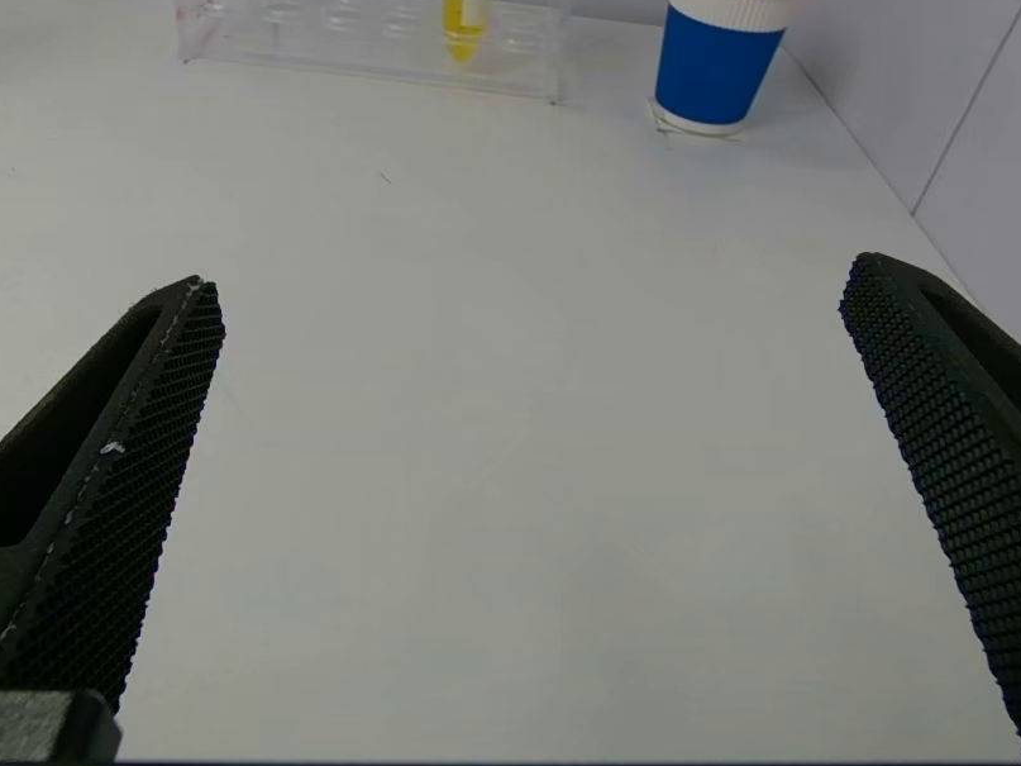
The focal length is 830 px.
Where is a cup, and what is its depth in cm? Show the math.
Position in the image: (729, 19)
Opposite edges: (665, 32), (772, 56)
Apparent size = √((772 - 665)² + (56 - 32)²) = 110 px
True size ≈ 6.3 cm
Depth = focal length · true size / apparent size = 830 · 6.3 / 110 = 47.5 cm
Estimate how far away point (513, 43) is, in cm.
52.8
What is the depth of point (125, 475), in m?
0.092
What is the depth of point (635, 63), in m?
0.589
